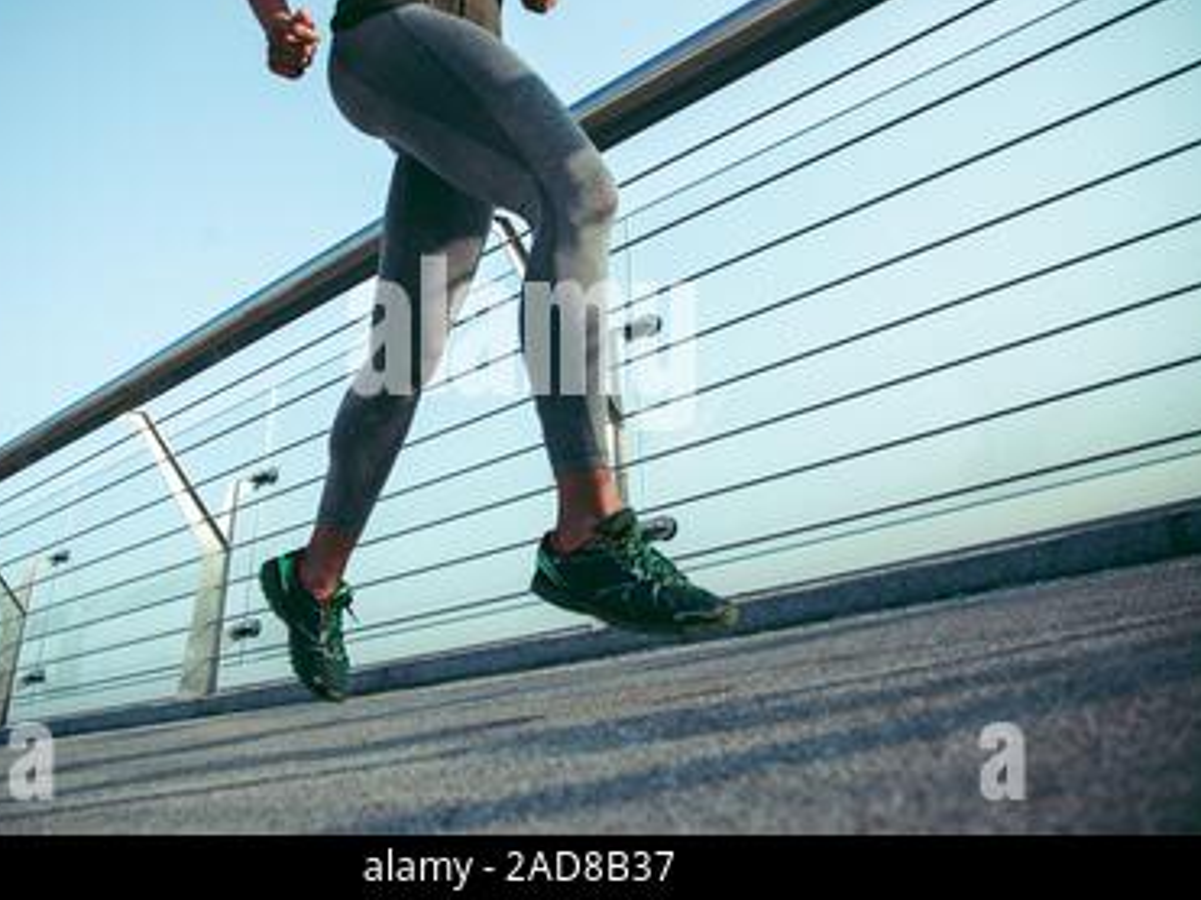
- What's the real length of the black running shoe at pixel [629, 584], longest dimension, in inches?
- 10.7 in
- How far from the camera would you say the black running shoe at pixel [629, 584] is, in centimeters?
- 132.4 cm
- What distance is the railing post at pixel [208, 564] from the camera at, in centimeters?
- 293.4 cm
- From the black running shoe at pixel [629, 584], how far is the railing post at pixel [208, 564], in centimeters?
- 193.2 cm
